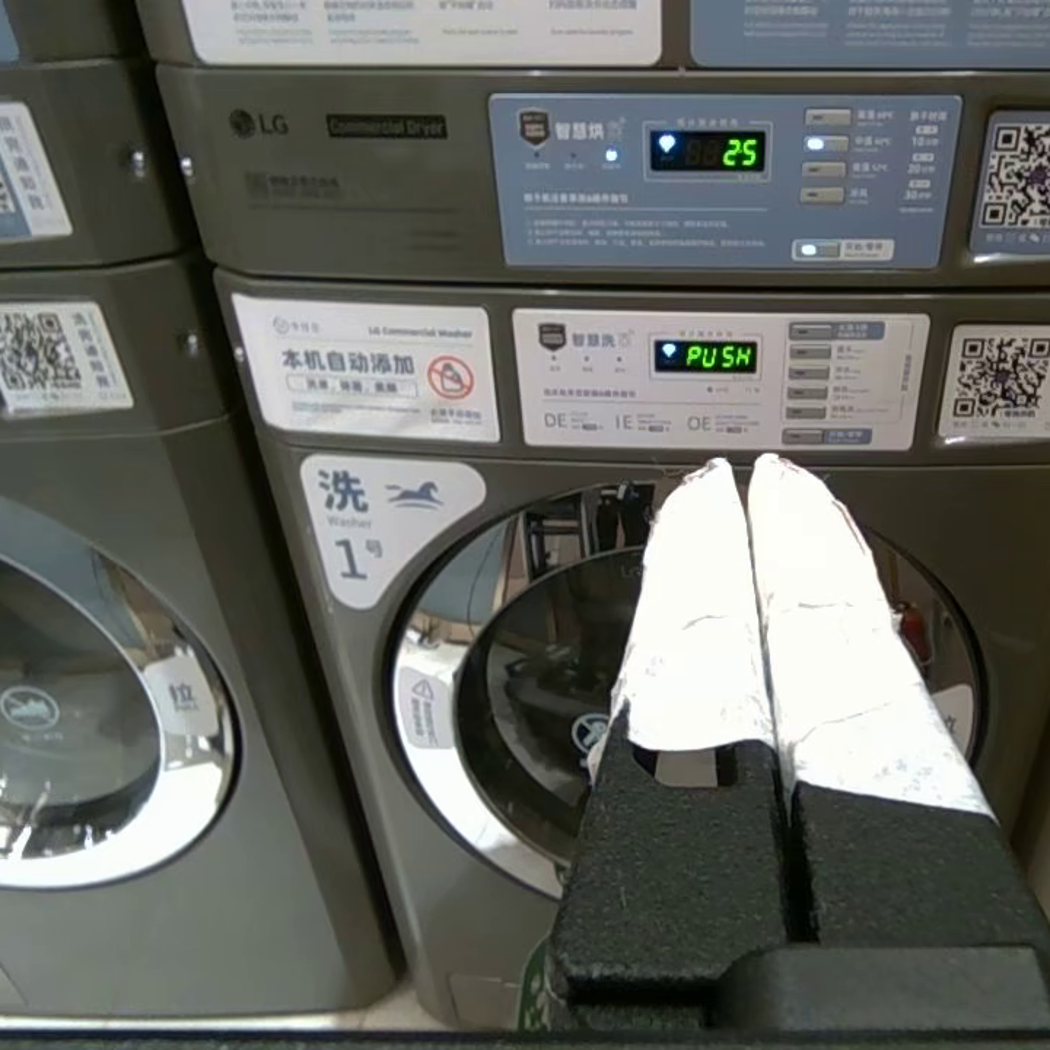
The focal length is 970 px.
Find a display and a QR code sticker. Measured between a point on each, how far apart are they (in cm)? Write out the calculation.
Display: pixel (684, 150), depth ~ 58.2 cm
QR code sticker: pixel (1041, 158), depth ~ 58.5 cm
Difference across the image ~ 21.8 cm
Depth difference = 58.5 - 58.2 = 0.3 cm
Total distance = sqrt(difference across the image**2 + depth difference**2) = sqrt(21.8**2 + 0.3**2) = 21.8 cm
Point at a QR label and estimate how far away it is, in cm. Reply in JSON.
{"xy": [43, 340], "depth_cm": 70.7}
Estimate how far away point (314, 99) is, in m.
0.584
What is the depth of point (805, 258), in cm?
61.9
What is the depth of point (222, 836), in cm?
102.6
